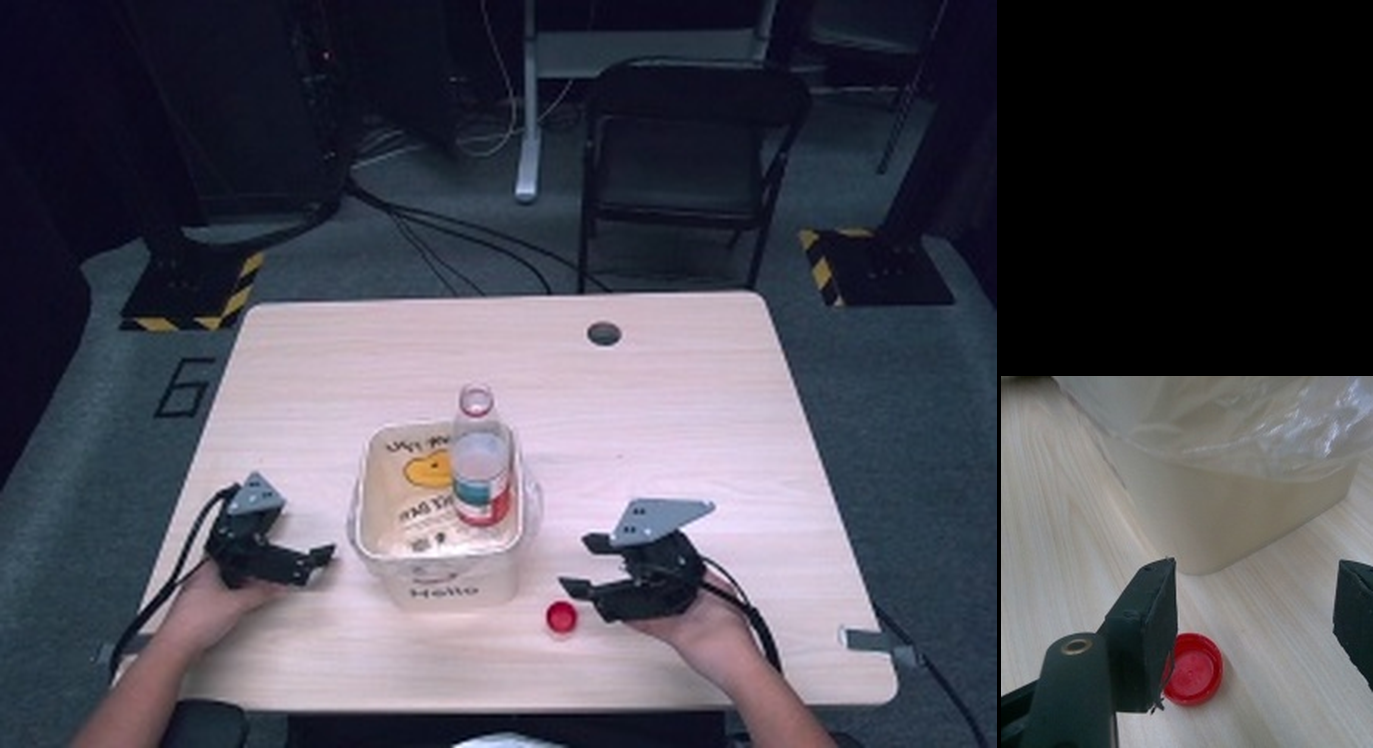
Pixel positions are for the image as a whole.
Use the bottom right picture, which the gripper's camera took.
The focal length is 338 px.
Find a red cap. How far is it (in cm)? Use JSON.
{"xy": [1195, 669], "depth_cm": 16.2}
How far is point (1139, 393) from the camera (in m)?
0.10
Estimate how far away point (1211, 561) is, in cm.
18.7
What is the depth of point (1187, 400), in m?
0.10
